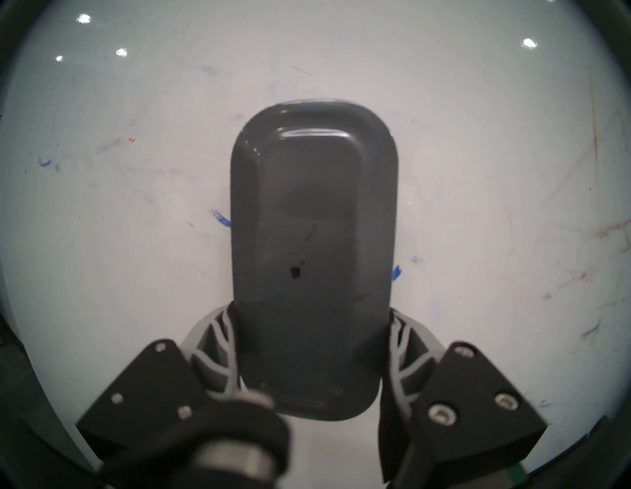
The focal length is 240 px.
[request] What's the 3D distance pixel (429,27) to pixel (504,365)?
[reply] 0.175 m
[request] which is nearer, pixel (341,264) or pixel (159,178)
[reply] Pixel (341,264)
[request] Compute the depth of pixel (194,15) in camera coordinates.
[reply] 0.094 m
[request] How much extra depth does pixel (145,320) have over pixel (429,27)?
[reply] 0.061 m
[request] Could you check if pixel (504,365) is closer to the camera than 0.054 m?
[reply] No
